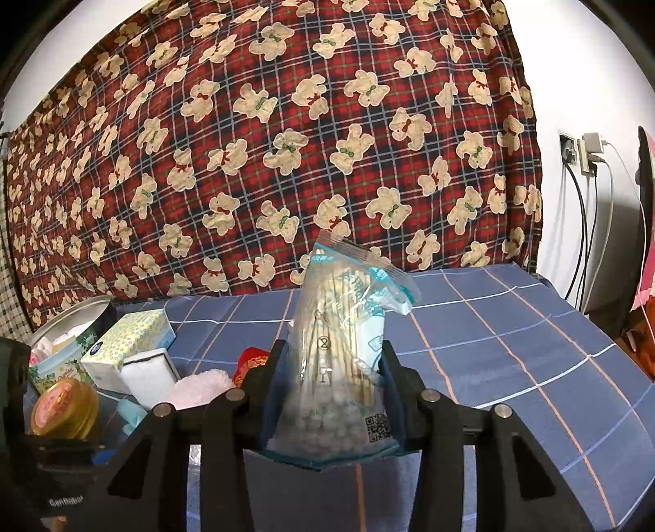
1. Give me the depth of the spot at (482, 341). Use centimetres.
24.7
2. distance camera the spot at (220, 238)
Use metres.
0.410
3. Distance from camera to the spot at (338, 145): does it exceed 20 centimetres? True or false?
true
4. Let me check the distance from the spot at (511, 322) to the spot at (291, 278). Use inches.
14.5
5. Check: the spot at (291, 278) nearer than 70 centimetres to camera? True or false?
true
